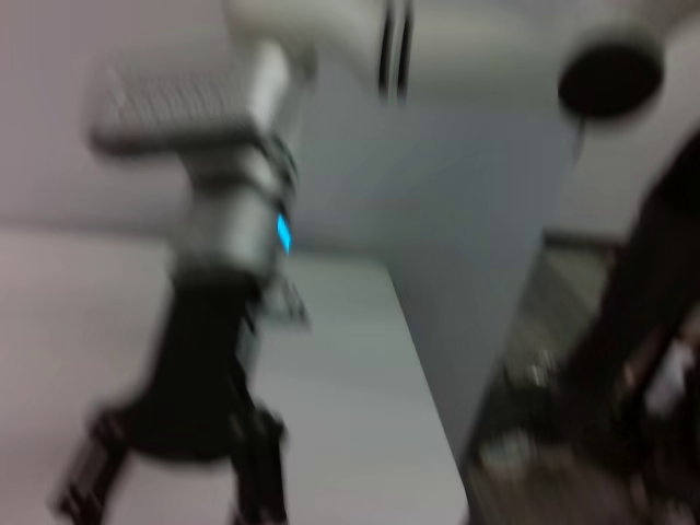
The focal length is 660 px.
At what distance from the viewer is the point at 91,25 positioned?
65.3 cm

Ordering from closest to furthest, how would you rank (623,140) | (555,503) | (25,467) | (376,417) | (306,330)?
1. (25,467)
2. (376,417)
3. (306,330)
4. (555,503)
5. (623,140)

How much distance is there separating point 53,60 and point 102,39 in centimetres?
5.3

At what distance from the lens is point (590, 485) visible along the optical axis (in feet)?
5.605

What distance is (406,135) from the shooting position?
2.478 ft

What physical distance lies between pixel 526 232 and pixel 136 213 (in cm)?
47.7

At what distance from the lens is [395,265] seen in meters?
0.845

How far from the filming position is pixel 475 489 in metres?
1.629

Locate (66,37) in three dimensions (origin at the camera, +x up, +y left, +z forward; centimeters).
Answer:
(22.4, 26.9, 65.6)

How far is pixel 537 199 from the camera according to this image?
0.826m

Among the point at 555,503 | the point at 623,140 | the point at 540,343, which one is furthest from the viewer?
the point at 623,140

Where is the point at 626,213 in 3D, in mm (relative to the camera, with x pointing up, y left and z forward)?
(261, -1377, 3264)

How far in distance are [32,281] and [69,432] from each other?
24.3 cm

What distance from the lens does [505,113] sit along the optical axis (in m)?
0.761

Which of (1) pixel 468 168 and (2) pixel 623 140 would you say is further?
(2) pixel 623 140

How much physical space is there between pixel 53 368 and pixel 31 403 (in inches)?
1.86

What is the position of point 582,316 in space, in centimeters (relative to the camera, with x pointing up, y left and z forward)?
(-18.2, -88.7, 248.2)

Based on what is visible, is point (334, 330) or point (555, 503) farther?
point (555, 503)

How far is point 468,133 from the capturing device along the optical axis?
766 mm

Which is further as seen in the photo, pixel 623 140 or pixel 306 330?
pixel 623 140

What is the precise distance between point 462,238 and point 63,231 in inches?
18.62

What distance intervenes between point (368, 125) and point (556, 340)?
1.715 metres

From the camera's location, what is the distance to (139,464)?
505mm
